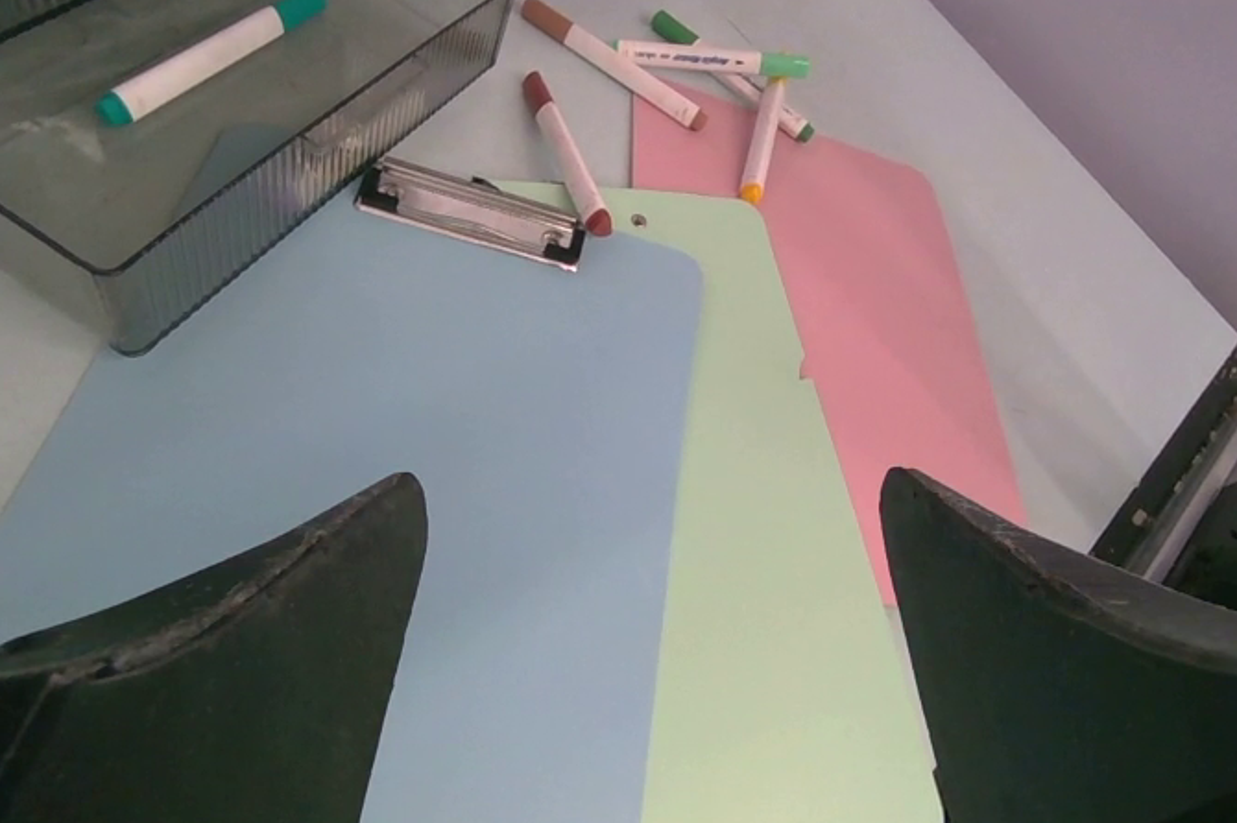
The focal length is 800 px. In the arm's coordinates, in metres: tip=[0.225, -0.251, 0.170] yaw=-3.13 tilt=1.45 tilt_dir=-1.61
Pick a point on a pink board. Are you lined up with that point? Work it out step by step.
Pink board: at (863, 246)
Where the gripper would land if lowered straight down: (475, 666)
Offset right in the image ≈ 0.201 m
Offset up in the image ≈ 0.258 m
Image right, in the arm's axes = (cos(yaw), sin(yaw)) = (cos(-3.13), sin(-3.13)) = (-1.000, -0.012)
Image up, in the arm's axes = (-sin(yaw), cos(yaw)) = (0.012, -1.000)
Move = offset right × image right + offset up × image up = 0.201 × (-1.000, -0.012) + 0.258 × (0.012, -1.000) = (-0.198, -0.260) m
Target = tip + move = (0.225, -0.251) + (-0.198, -0.260) = (0.027, -0.511) m
Length of the move = √((-0.198)² + (-0.260)²) = 0.327 m
Lined up (within 0.02 m)? 0.327 ≥ 0.02, so no
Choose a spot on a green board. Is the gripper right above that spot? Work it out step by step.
Green board: at (787, 748)
Where the gripper would land if lowered straight down: (475, 666)
Offset right in the image ≈ 0.122 m
Offset up in the image ≈ -0.019 m
Image right, in the arm's axes = (cos(yaw), sin(yaw)) = (cos(-3.13), sin(-3.13)) = (-1.000, -0.012)
Image up, in the arm's axes = (-sin(yaw), cos(yaw)) = (0.012, -1.000)
Move = offset right × image right + offset up × image up = 0.122 × (-1.000, -0.012) + (-0.019) × (0.012, -1.000) = (-0.122, 0.018) m
Target = tip + move = (0.225, -0.251) + (-0.122, 0.018) = (0.103, -0.233) m
Length of the move = √((-0.122)² + 0.018²) = 0.123 m
Lined up (within 0.02 m)? 0.123 ≥ 0.02, so no
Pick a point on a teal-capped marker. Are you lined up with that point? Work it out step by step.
Teal-capped marker: at (178, 74)
Where the gripper would land if lowered straight down: (475, 666)
Offset right in the image ≈ -0.151 m
Offset up in the image ≈ 0.221 m
Image right, in the arm's axes = (cos(yaw), sin(yaw)) = (cos(-3.13), sin(-3.13)) = (-1.000, -0.012)
Image up, in the arm's axes = (-sin(yaw), cos(yaw)) = (0.012, -1.000)
Move = offset right × image right + offset up × image up = -0.151 × (-1.000, -0.012) + 0.221 × (0.012, -1.000) = (0.154, -0.219) m
Target = tip + move = (0.225, -0.251) + (0.154, -0.219) = (0.379, -0.470) m
Length of the move = √(0.154² + (-0.219)²) = 0.268 m
Lined up (within 0.02 m)? 0.268 ≥ 0.02, so no
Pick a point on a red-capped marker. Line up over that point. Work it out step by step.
Red-capped marker: at (541, 104)
Where the gripper would land if lowered straight down: (475, 666)
Offset right in the image ≈ 0.000 m
Offset up in the image ≈ 0.280 m
Image right, in the arm's axes = (cos(yaw), sin(yaw)) = (cos(-3.13), sin(-3.13)) = (-1.000, -0.012)
Image up, in the arm's axes = (-sin(yaw), cos(yaw)) = (0.012, -1.000)
Move = offset right × image right + offset up × image up = 0.000 × (-1.000, -0.012) + 0.280 × (0.012, -1.000) = (0.003, -0.280) m
Target = tip + move = (0.225, -0.251) + (0.003, -0.280) = (0.228, -0.531) m
Length of the move = √(0.003² + (-0.280)²) = 0.280 m
Already lined up (within 0.02 m)? 0.280 ≥ 0.02, so no
